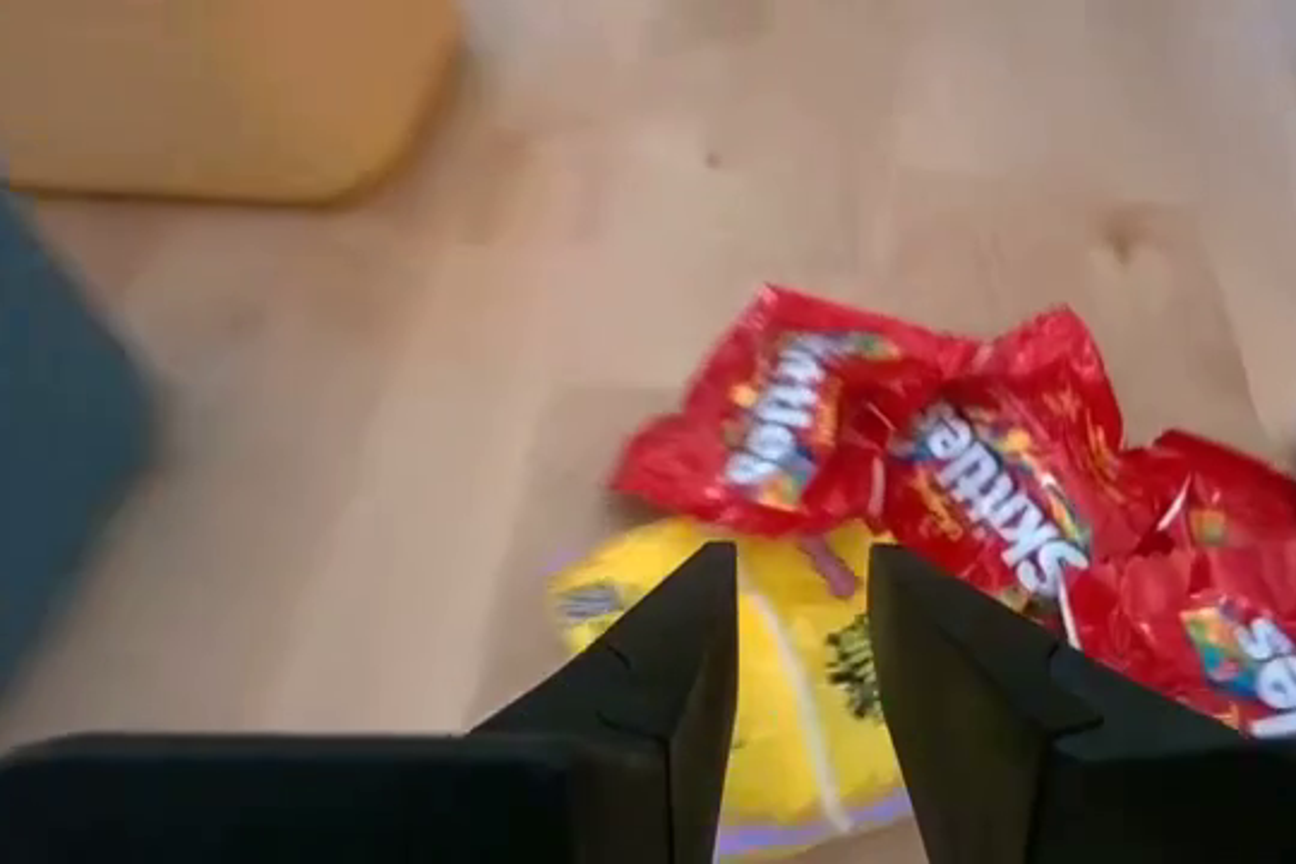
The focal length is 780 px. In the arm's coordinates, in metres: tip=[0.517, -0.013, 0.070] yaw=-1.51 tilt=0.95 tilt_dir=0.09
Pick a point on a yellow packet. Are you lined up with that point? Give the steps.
Yellow packet: at (788, 685)
Where the gripper would land if lowered vertically: (807, 697)
Gap right in the picture ≈ -0.004 m
Gap up in the picture ≈ 0.002 m
Picture right, in the arm's axes = (cos(yaw), sin(yaw)) = (cos(-1.51), sin(-1.51)) = (0.061, -0.998)
Picture up, in the arm's axes = (-sin(yaw), cos(yaw)) = (0.998, 0.061)
Move = gap right × picture right + gap up × picture up = -0.004 × (0.061, -0.998) + 0.002 × (0.998, 0.061) = (0.002, 0.004) m
New position = tip + move = (0.517, -0.013) + (0.002, 0.004) = (0.519, -0.009) m
Length of the move = √(0.002² + 0.004²) = 0.004 m
Lined up (within 0.02 m)? 0.004 < 0.02, so yes
